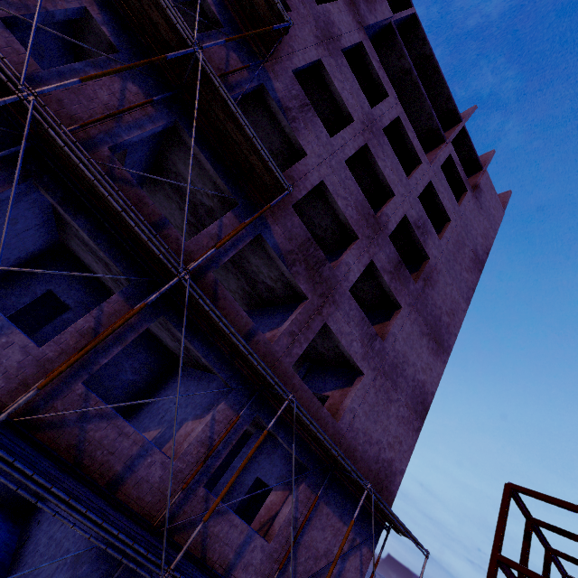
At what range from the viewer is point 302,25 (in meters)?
12.1

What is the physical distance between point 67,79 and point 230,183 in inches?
175

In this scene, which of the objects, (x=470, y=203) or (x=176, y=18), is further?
(x=470, y=203)

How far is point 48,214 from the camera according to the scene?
9336mm

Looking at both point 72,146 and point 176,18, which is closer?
point 72,146

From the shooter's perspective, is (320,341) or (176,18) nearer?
(176,18)

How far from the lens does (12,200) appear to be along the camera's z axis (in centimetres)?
469

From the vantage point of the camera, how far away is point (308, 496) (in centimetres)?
928

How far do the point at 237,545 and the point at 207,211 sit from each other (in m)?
10.8

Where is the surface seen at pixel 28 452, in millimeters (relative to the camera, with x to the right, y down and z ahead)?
(-4582, 2882, 5082)

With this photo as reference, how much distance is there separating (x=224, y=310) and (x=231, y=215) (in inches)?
117

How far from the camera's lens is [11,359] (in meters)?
5.73

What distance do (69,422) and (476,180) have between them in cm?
2652

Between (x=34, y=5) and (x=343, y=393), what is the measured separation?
1463 centimetres

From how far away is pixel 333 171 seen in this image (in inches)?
474

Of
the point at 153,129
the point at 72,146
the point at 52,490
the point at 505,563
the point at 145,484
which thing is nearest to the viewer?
the point at 52,490

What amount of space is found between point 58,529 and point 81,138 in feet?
37.0

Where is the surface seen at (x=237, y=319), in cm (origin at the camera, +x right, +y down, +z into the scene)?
(-153, 91, 866)

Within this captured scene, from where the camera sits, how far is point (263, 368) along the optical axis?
7254 mm

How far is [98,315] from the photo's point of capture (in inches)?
262

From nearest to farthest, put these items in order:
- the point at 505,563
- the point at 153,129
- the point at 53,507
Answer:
the point at 153,129 < the point at 53,507 < the point at 505,563

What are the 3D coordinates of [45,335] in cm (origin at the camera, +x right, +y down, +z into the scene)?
(-1025, 196, 1217)

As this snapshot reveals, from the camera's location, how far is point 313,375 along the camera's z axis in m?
14.3
